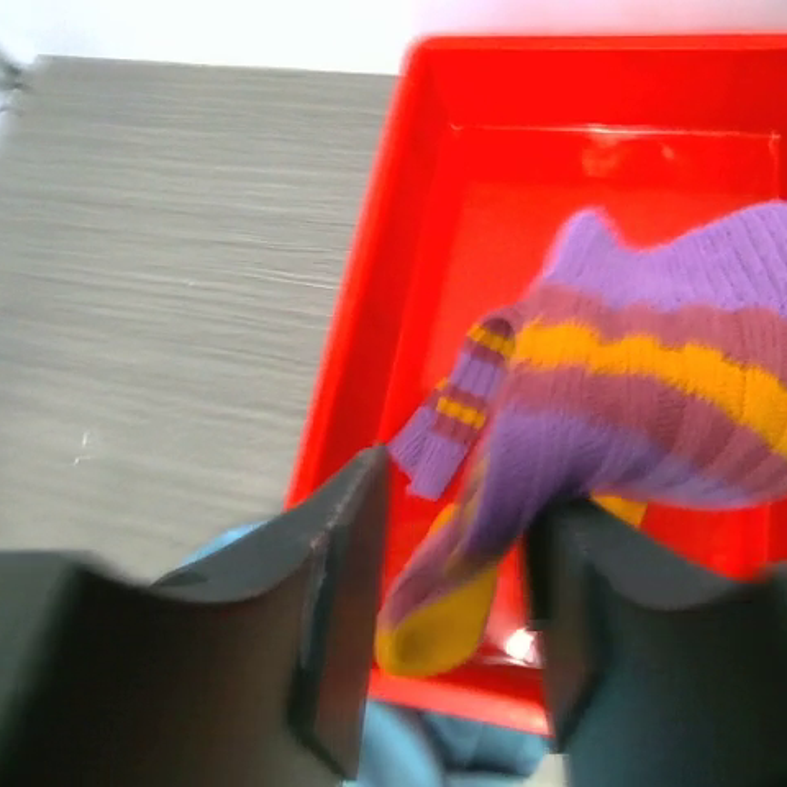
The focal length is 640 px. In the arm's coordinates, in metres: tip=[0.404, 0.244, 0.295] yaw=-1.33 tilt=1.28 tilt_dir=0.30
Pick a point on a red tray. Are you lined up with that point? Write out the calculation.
Red tray: at (669, 131)
Going straight down, the gripper lands at: (545, 589)
Error right in the image ≈ 0.108 m
Error up in the image ≈ 0.332 m
Image right, in the arm's axes = (cos(yaw), sin(yaw)) = (cos(-1.33), sin(-1.33)) = (0.238, -0.971)
Image up, in the arm's axes = (-sin(yaw), cos(yaw)) = (0.971, 0.238)
Move = error right × image right + error up × image up = 0.108 × (0.238, -0.971) + 0.332 × (0.971, 0.238) = (0.348, -0.026) m
New position = tip + move = (0.404, 0.244) + (0.348, -0.026) = (0.752, 0.218) m
Distance to move = √(0.348² + (-0.026)²) = 0.349 m
Lined up (within 0.02 m)? 0.349 ≥ 0.02, so no
